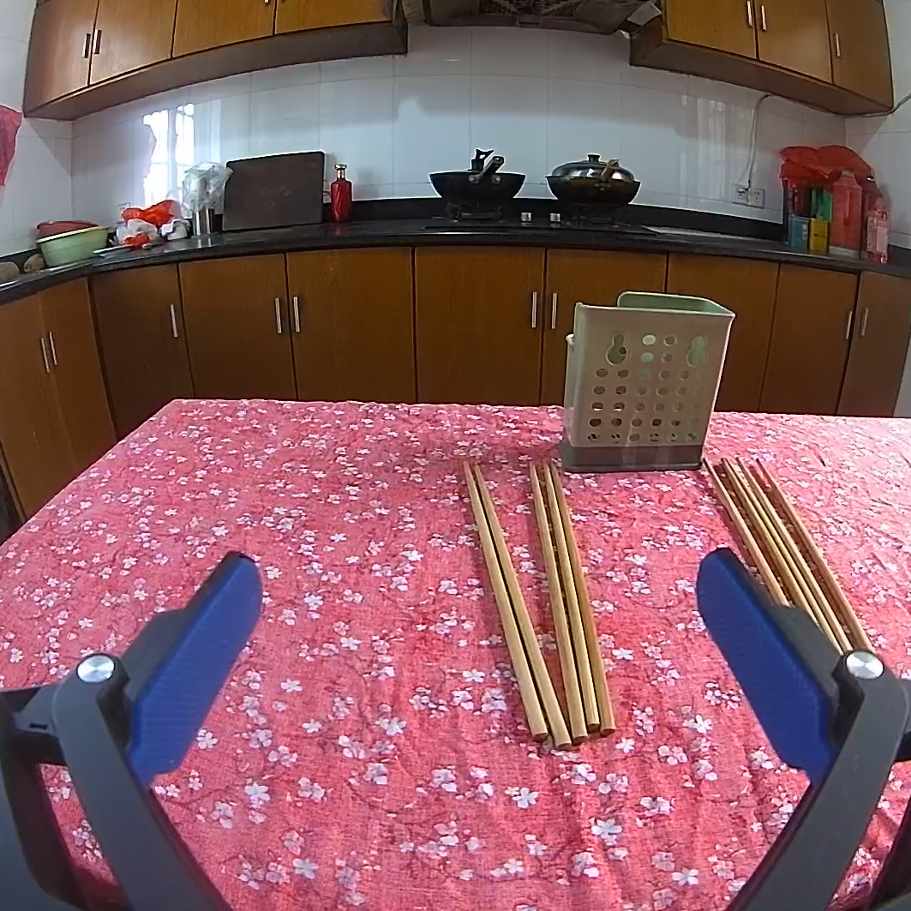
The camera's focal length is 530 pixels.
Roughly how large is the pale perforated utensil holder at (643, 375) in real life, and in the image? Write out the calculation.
Actual span ≈ 15.6 cm
Edge pixels: (641, 469), (653, 294)
Span in pixels = sqrt((653 - 641)^2 + (469 - 294)^2) = 175 px
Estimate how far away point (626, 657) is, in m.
0.25
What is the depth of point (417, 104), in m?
1.76
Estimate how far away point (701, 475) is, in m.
0.44
